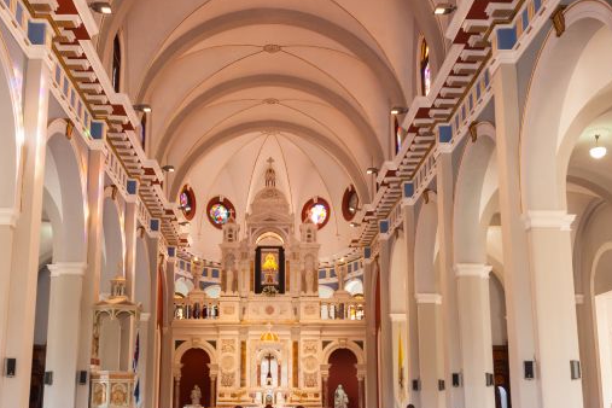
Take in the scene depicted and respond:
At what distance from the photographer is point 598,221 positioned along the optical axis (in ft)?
63.2

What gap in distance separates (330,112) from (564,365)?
16.9 meters

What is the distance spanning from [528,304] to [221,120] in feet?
57.0

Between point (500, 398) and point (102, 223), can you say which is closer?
point (102, 223)

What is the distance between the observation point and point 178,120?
22755mm

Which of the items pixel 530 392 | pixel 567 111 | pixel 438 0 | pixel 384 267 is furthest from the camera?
pixel 384 267

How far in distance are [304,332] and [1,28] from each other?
70.1ft

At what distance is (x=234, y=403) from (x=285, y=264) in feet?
20.4

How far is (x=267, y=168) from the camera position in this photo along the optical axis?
32612mm

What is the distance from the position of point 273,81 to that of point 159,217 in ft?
18.3

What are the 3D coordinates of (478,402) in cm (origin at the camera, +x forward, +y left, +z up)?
(1343, -314, -362)

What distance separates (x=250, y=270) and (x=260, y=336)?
9.34 feet

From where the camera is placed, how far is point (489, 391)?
44.4ft

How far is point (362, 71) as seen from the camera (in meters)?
21.6

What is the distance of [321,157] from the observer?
3208 centimetres

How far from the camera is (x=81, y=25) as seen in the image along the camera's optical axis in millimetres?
11700

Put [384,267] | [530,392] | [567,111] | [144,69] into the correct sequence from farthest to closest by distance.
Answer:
1. [384,267]
2. [144,69]
3. [567,111]
4. [530,392]

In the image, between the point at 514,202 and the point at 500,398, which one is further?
the point at 500,398

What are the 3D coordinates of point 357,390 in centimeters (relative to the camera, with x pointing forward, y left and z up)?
(3038, -215, -774)

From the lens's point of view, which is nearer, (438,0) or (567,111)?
(567,111)

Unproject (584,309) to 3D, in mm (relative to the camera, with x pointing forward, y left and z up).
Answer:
(19349, -7193, -2744)

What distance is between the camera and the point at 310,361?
29.2m

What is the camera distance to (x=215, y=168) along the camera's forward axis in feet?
106
